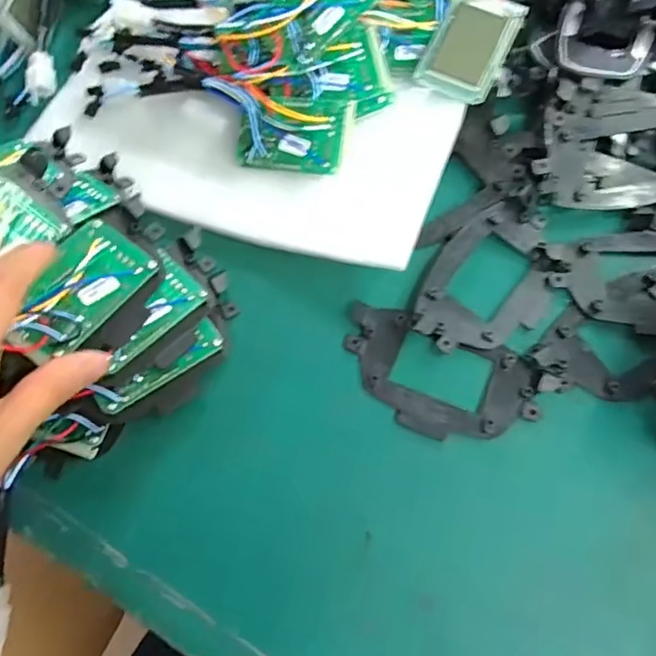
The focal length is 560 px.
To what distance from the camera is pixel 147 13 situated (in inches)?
15.06

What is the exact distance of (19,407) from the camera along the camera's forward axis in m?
0.25

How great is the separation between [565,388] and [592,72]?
0.689ft

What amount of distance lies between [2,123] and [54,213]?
6.48 inches

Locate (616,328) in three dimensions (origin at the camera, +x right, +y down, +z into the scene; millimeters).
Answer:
(173, -1, 338)

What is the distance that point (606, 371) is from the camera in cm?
32.9

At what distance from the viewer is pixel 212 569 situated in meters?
0.31

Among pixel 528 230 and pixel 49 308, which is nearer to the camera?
pixel 49 308

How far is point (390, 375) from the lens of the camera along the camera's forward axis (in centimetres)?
33.9

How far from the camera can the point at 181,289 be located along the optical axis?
1.128ft

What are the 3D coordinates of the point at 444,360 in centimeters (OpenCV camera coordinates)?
(7.0, 1.9, 33.9)

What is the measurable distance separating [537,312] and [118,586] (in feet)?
0.92

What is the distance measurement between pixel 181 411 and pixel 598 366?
24.5 cm

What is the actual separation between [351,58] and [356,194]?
0.10 m

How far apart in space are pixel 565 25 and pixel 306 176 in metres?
0.21

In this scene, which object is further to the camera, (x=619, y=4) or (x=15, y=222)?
(x=619, y=4)

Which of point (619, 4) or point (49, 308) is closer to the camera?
point (49, 308)

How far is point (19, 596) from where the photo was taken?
661mm

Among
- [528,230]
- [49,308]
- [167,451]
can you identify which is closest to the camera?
[49,308]

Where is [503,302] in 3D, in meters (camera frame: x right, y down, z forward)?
(0.108, -0.016, 0.346)

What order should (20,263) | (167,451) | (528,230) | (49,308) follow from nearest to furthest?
(20,263)
(49,308)
(167,451)
(528,230)

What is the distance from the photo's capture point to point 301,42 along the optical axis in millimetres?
361

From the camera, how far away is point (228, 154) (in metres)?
0.39
